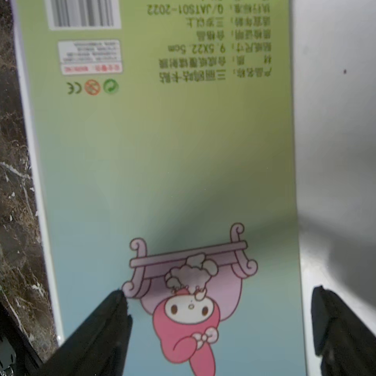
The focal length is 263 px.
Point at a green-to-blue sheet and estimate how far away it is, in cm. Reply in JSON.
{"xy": [164, 136], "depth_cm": 9.3}
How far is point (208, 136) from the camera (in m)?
0.10
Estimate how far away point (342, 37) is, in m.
0.10
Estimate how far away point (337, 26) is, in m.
0.10
